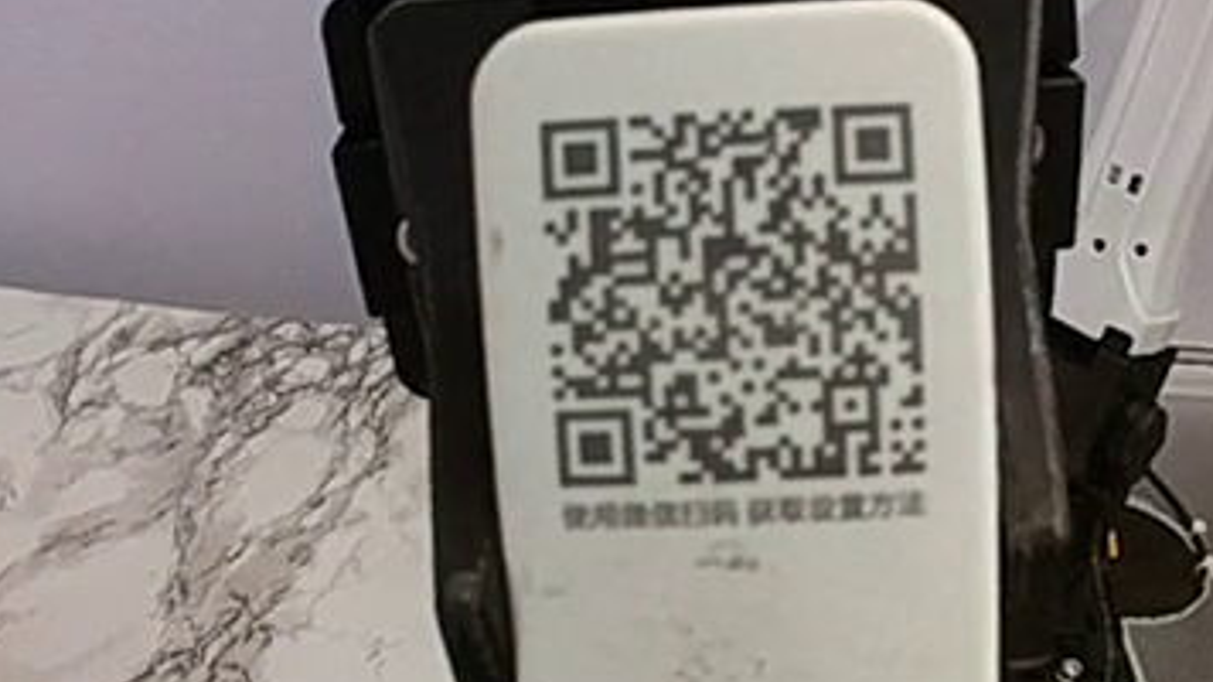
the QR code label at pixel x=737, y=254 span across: 2.5 cm
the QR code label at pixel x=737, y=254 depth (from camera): 7.5 cm
